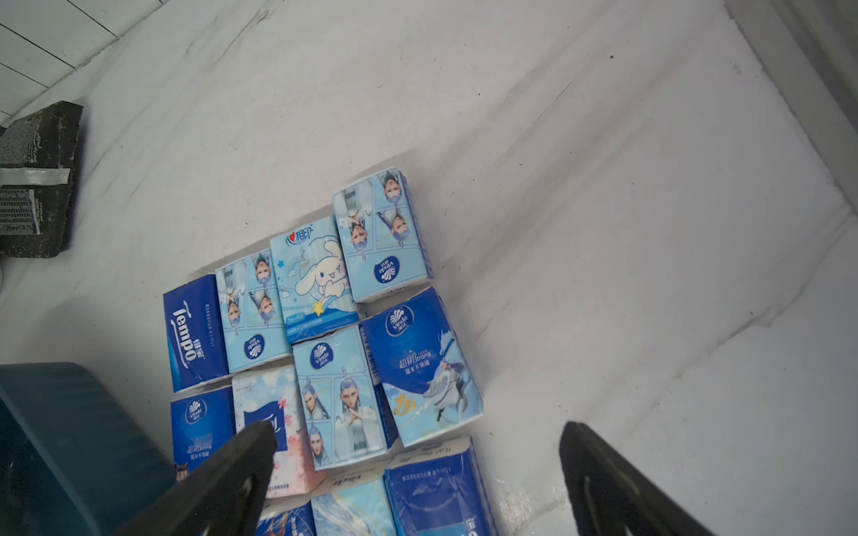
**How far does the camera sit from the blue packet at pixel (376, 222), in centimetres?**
19.6

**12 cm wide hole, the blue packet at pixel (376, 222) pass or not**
Yes.

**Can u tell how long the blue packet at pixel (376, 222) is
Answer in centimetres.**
7.5

